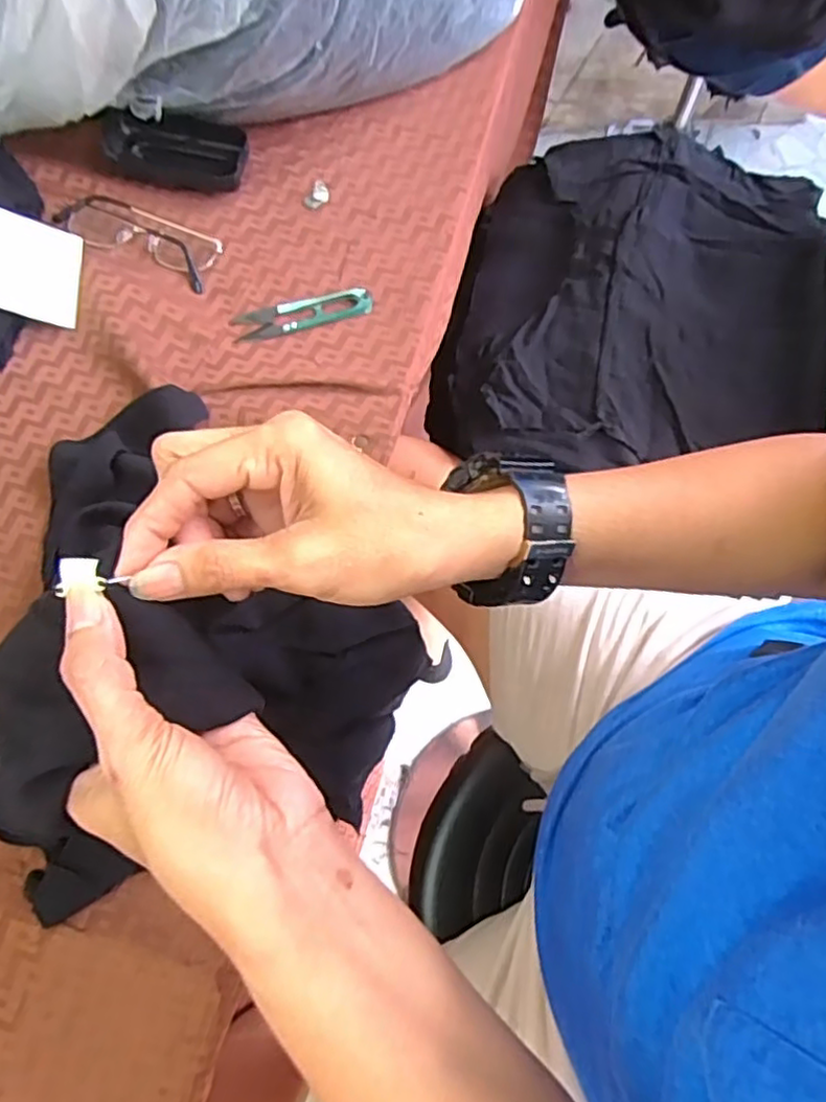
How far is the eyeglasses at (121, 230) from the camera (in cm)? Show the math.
Endpoints: (66, 205), (211, 269)
Real size ≈ 11.9 cm
Apparent size = √((211 - 66)² + (269 - 205)²) = 158 px
Focal length ≈ 680 px
Distance from the camera = focal length · real size / apparent size = 680 · 11.9 / 158 = 51.2 cm
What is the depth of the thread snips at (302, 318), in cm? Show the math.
Endpoints: (233, 326), (372, 296)
Real size ≈ 10.4 cm
Apparent size = √((372 - 233)² + (326 - 296)²) = 142 px
Distance from the camera = focal length · real size / apparent size = 680 · 10.4 / 142 = 49.8 cm
